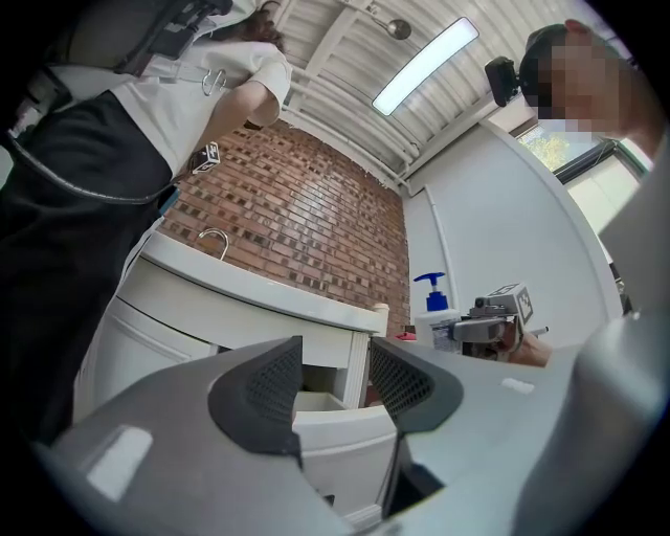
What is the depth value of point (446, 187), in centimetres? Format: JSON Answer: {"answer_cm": 145.7}
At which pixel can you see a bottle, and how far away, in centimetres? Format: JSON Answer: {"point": [433, 312], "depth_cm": 18.7}
